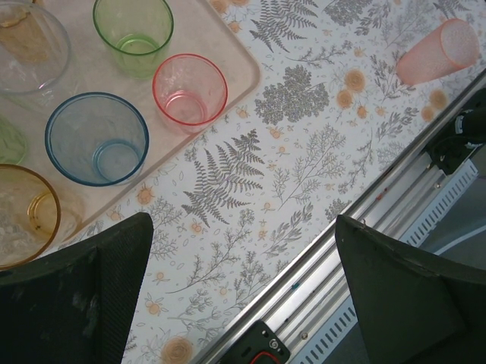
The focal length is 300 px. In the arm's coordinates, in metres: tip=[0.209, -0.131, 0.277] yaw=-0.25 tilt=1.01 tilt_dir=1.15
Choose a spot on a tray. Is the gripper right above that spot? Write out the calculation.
Tray: pixel (201, 33)
Where the gripper would land: (193, 217)
Error right in the image ~ 0.006 m
Error up in the image ~ 0.269 m
Image right, in the arm's axes = (cos(yaw), sin(yaw)) = (cos(-0.25), sin(-0.25)) = (0.969, -0.247)
Image up, in the arm's axes = (-sin(yaw), cos(yaw)) = (0.247, 0.969)
Move = error right * image right + error up * image up = 0.006 * (0.969, -0.247) + 0.269 * (0.247, 0.969) = (0.072, 0.259) m
Target = tip + move = (0.209, -0.131) + (0.072, 0.259) = (0.281, 0.128) m
Length of the move = sqrt(0.072**2 + 0.259**2) = 0.269 m
Lined up (within 0.02 m)? 0.269 >= 0.02, so no
